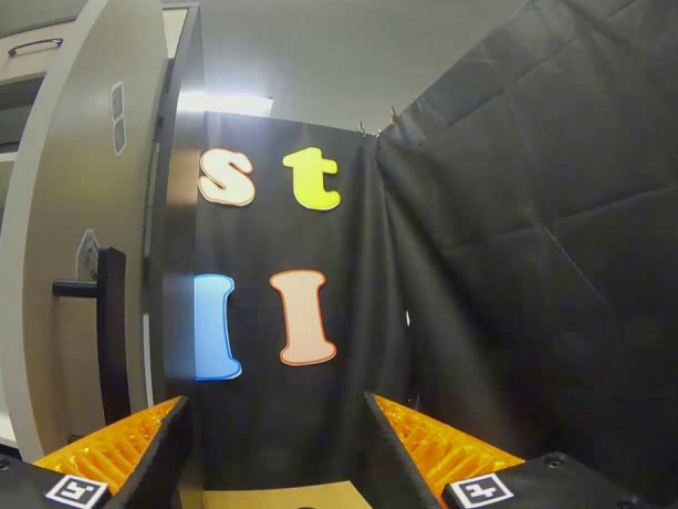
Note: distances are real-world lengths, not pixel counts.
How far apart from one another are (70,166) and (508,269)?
0.80 m

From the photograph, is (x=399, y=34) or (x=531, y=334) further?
(x=399, y=34)

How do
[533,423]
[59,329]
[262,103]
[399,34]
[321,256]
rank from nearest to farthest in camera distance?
[59,329] < [533,423] < [321,256] < [399,34] < [262,103]

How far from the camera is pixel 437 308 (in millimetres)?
939

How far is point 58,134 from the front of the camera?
0.13 m

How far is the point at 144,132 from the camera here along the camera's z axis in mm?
313

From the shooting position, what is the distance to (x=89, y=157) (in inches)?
7.03

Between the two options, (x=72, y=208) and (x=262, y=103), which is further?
(x=262, y=103)

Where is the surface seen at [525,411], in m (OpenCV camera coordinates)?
(0.447, 0.396, 0.650)

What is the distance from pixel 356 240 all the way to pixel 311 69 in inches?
63.13

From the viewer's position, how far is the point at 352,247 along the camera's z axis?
3.653ft

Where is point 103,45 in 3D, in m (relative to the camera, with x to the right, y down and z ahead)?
(-0.154, -0.168, 0.161)

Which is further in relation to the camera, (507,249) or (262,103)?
(262,103)

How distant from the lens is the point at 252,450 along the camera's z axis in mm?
821

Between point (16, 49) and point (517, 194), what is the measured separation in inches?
41.86

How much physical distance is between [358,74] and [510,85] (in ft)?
5.47

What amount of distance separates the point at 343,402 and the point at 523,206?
2.495ft

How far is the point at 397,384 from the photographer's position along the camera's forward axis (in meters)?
0.98

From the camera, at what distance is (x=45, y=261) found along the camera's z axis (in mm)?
129

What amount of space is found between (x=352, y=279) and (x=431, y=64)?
6.048 ft

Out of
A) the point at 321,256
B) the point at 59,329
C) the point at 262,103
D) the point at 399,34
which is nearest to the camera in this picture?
the point at 59,329

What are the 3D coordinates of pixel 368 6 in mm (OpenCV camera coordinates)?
(249, -1550, 1492)

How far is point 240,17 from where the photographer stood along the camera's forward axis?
1.50 meters
